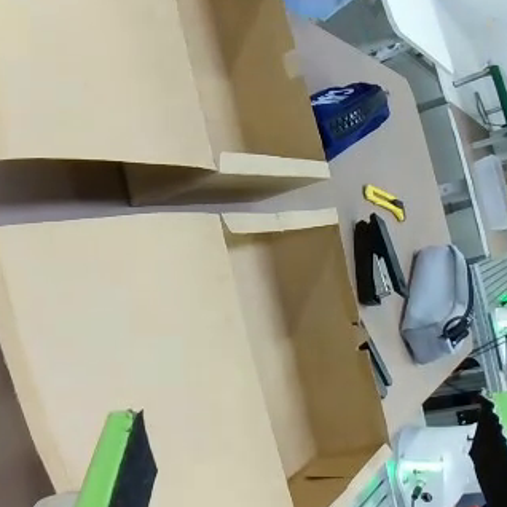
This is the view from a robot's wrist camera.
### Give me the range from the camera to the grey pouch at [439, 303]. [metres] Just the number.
0.852

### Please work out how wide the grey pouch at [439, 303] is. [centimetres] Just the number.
10.4

